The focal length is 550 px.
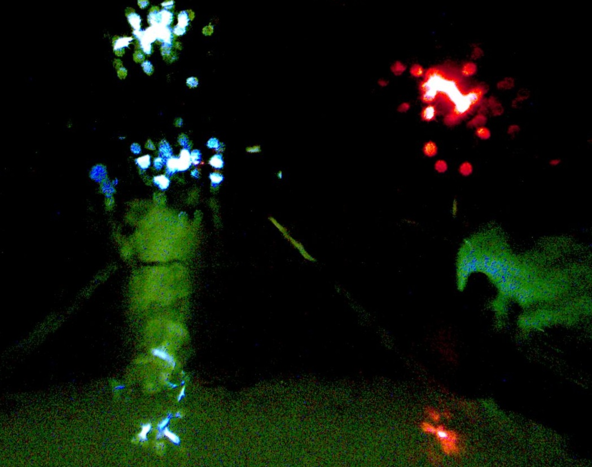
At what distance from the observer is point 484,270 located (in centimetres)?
454

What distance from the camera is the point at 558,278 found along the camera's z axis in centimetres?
358

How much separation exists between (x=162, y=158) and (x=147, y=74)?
4.89 meters

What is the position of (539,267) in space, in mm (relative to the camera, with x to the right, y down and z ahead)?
(1474, 178, 3788)

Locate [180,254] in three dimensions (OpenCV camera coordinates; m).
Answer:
(-2.05, 0.33, 9.14)

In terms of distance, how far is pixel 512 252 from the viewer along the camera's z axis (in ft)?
13.6

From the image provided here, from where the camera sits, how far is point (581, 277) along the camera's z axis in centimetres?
340

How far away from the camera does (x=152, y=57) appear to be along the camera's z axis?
29.5 metres

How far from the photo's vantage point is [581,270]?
3.38 metres

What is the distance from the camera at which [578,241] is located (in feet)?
11.3

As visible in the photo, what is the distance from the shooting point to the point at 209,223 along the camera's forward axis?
45.4 feet

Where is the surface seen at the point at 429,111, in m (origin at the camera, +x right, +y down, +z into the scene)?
(5.69, -5.57, 25.39)

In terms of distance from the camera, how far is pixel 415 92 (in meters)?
26.9

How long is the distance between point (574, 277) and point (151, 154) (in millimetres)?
29513
